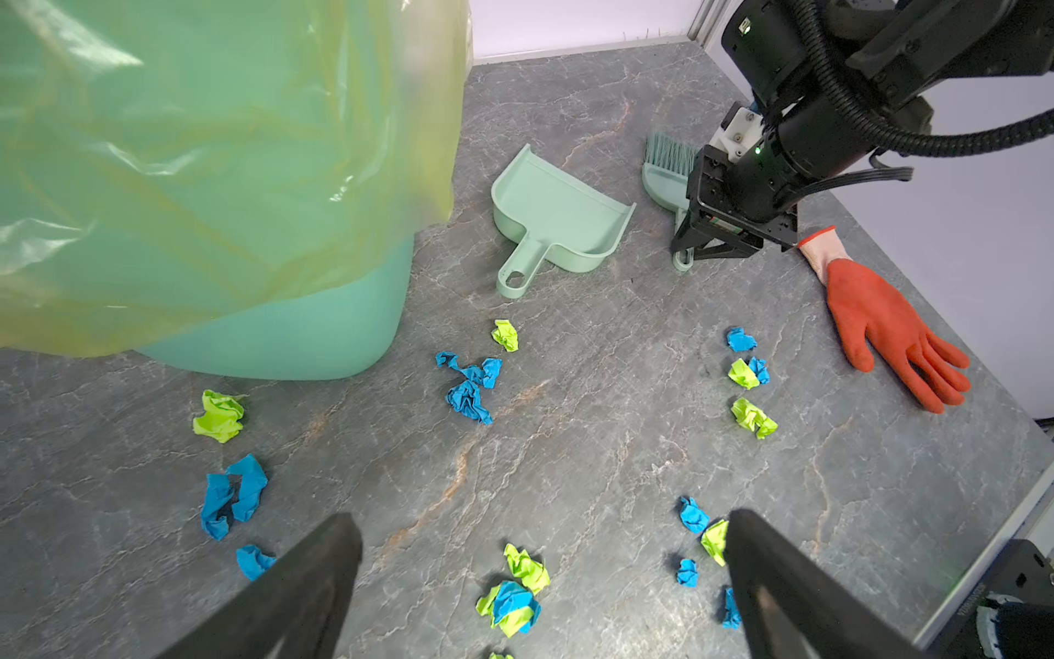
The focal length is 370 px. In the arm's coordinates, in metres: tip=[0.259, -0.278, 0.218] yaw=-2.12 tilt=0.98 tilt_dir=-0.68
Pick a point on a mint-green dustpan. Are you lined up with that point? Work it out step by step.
Mint-green dustpan: at (565, 223)
Spot straight below the gripper: (475, 542)
Gap right in the picture ≈ 0.079 m
Gap up in the picture ≈ 0.289 m
Picture right, in the arm's axes = (cos(yaw), sin(yaw)) = (cos(-2.12), sin(-2.12)) = (-0.522, -0.853)
Picture up, in the arm's axes = (-sin(yaw), cos(yaw)) = (0.853, -0.522)
Move = gap right * picture right + gap up * picture up = 0.079 * (-0.522, -0.853) + 0.289 * (0.853, -0.522) = (0.205, -0.218) m
New position = tip + move = (0.259, -0.278) + (0.205, -0.218) = (0.464, -0.496) m
Distance to move = sqrt(0.205^2 + (-0.218)^2) = 0.299 m
Lined up (within 0.02 m)? 0.299 >= 0.02, so no
